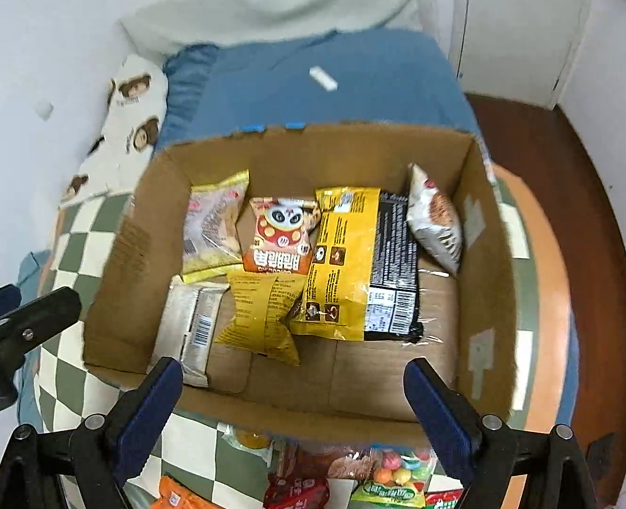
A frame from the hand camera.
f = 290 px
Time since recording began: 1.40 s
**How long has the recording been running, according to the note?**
1.40 s

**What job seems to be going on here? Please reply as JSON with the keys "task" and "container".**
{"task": "packing or unpacking snack packets", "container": "cardboard box"}

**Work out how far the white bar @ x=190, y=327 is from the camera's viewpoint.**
26.5 centimetres from the camera.

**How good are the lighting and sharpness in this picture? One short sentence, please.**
The scene is brightly lit, but the image is a little soft, so fine print is hard to read.

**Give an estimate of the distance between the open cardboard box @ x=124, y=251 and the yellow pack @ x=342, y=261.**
Roughly 21.5 centimetres.

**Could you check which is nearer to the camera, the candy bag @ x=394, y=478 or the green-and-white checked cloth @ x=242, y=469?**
The candy bag is closer.

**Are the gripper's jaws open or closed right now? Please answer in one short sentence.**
The gripper's jaws are open.

